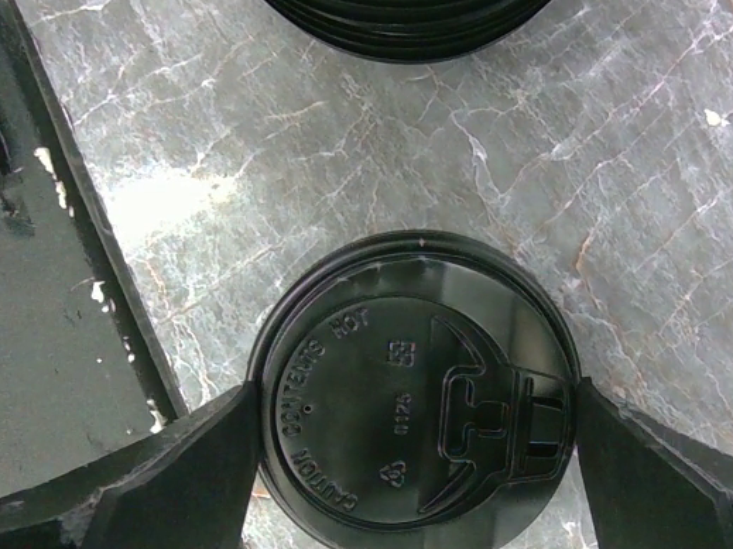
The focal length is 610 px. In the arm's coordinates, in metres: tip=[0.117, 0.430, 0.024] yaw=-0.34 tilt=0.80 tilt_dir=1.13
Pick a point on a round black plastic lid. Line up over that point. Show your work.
Round black plastic lid: at (415, 369)
Going straight down, the gripper lands at: (416, 397)
Offset right in the picture ≈ 0.000 m
Offset up in the picture ≈ 0.007 m
Picture right, in the arm's axes = (cos(yaw), sin(yaw)) = (cos(-0.34), sin(-0.34)) = (0.943, -0.333)
Picture up, in the arm's axes = (-sin(yaw), cos(yaw)) = (0.333, 0.943)
Move = offset right · picture right + offset up · picture up = 0.000 · (0.943, -0.333) + 0.007 · (0.333, 0.943) = (0.002, 0.007) m
New position = tip + move = (0.117, 0.430) + (0.002, 0.007) = (0.119, 0.437) m
Length of the move = √(0.002² + 0.007²) = 0.007 m
Already lined up (within 0.02 m)? 0.007 < 0.02, so yes
